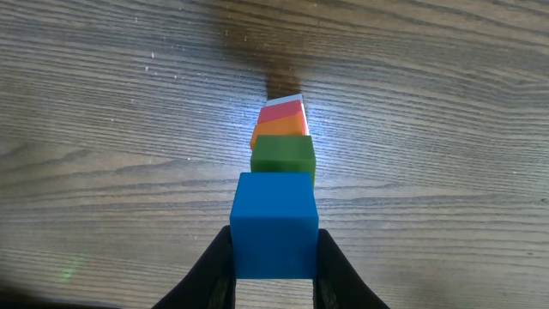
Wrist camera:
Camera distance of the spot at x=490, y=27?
about 7.0 in

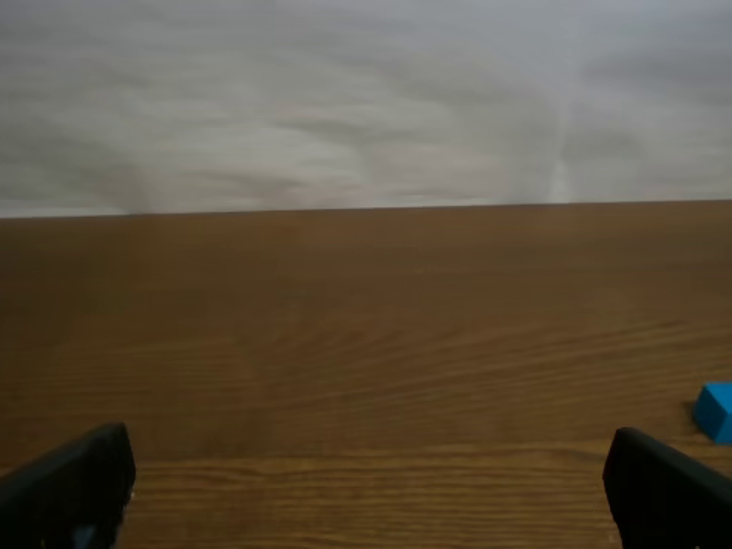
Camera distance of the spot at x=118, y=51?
about 21.1 in

